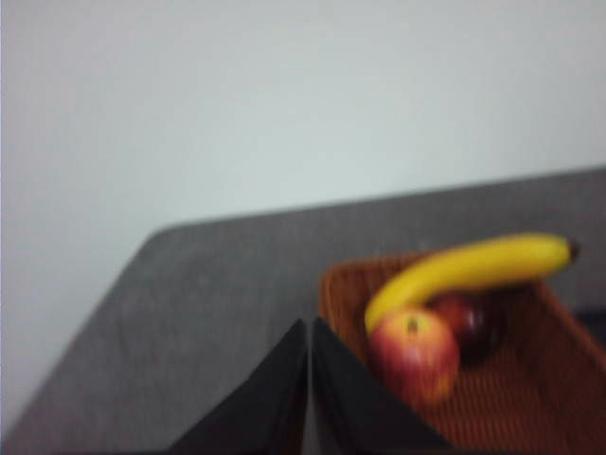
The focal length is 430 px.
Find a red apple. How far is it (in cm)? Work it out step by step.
Pixel: (413, 348)
Endpoints: (381, 321), (451, 391)
Size in the image = √((451 - 381)² + (391 - 321)²) = 99 px
Actual size ≈ 7.3 cm
Depth = focal length · actual size / size in the image = 430 · 7.3 / 99 = 31.7 cm
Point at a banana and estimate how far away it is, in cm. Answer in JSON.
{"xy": [509, 260], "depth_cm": 37.2}
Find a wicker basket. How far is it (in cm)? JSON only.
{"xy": [535, 398], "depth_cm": 33.8}
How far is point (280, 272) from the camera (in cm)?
57.7
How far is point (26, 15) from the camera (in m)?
0.591
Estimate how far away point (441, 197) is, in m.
0.723
